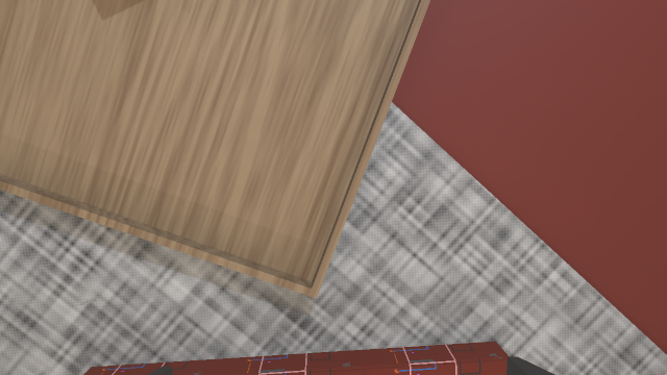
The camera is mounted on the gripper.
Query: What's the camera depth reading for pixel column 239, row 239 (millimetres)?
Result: 187 millimetres
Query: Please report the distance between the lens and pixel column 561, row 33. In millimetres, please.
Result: 186 millimetres
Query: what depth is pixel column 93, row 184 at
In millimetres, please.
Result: 182 millimetres
